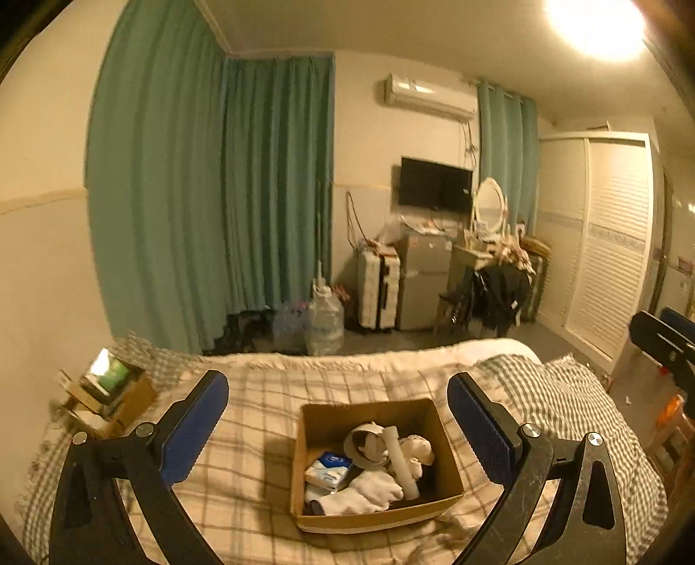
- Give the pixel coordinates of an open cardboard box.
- (437, 443)
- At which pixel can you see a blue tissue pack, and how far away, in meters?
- (328, 471), 0.34 metres
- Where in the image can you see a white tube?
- (402, 460)
